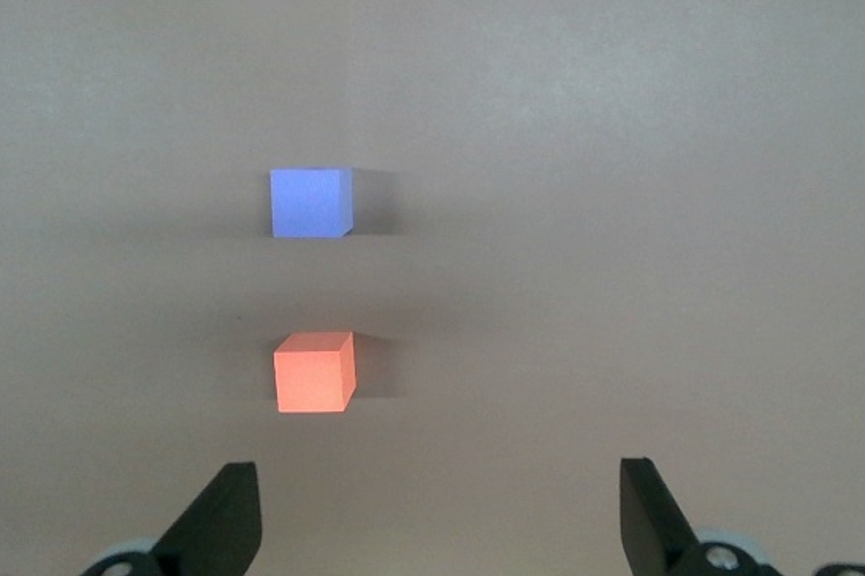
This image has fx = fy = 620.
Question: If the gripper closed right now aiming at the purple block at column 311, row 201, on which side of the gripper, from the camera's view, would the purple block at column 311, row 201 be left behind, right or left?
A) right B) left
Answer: B) left

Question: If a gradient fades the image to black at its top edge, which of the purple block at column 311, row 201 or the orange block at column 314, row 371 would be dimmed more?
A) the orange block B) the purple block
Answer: B) the purple block

